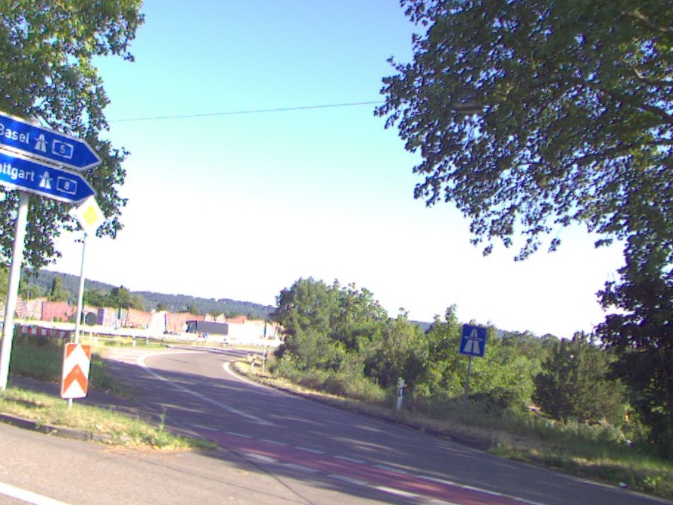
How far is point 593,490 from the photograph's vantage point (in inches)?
498

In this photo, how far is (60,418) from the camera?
987 centimetres

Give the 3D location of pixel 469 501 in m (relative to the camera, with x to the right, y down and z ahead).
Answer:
(1.66, 2.99, 9.23)

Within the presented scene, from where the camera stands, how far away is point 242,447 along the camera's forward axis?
36.0 ft

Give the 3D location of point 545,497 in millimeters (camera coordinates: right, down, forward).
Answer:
(2944, 3344, 10556)

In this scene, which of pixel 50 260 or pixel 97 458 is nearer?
pixel 97 458

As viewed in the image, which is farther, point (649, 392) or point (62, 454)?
point (649, 392)

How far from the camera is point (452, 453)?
15283mm

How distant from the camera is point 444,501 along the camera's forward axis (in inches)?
354

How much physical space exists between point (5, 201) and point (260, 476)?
19273mm

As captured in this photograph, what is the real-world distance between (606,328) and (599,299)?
2.42 feet

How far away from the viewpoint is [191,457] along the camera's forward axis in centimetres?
925

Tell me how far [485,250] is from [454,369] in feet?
43.2

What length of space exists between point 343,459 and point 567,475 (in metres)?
5.58

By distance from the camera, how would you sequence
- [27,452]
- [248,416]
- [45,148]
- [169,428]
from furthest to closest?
[248,416] > [45,148] > [169,428] > [27,452]

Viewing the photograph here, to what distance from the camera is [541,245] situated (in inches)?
862

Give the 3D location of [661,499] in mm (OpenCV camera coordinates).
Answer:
(5565, 4109, 13021)

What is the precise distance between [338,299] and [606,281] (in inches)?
2139

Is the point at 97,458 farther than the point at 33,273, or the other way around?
the point at 33,273

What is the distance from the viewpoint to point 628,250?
15.2 metres

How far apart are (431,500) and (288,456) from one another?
255 centimetres

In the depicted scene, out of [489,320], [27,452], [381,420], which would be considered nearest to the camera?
[27,452]

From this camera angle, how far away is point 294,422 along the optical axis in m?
16.5
